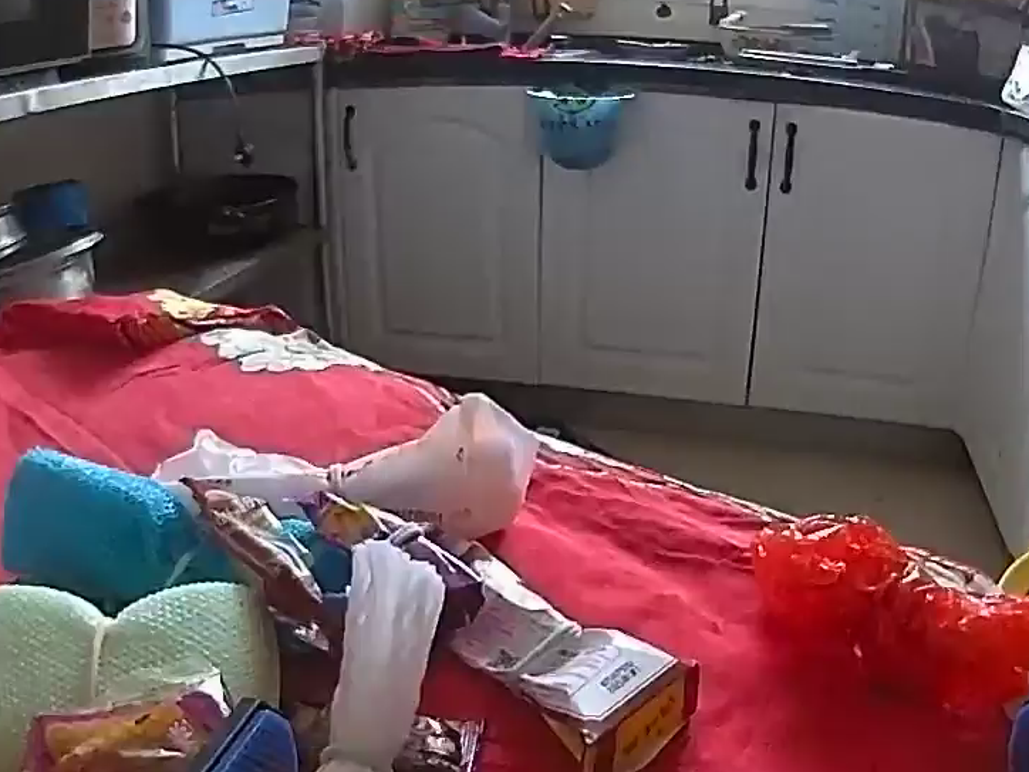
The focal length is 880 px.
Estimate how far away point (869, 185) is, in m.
1.483
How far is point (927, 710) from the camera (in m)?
0.320
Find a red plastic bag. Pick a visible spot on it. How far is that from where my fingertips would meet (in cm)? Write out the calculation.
Where the fingertips would meet: at (639, 703), depth ≈ 13.1 cm
Red plastic bag: at (842, 586), depth ≈ 32.2 cm
Ahead = object depth - fingertip depth = 32.2 - 13.1 = 19.1 cm
Right of the fingertips ≈ 7.6 cm
Down from the fingertips ≈ 0.7 cm
Total distance = √(ahead² + right² + down²) = √(19.1² + 7.6² + 0.7²) = 20.6 cm
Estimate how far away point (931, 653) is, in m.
0.308
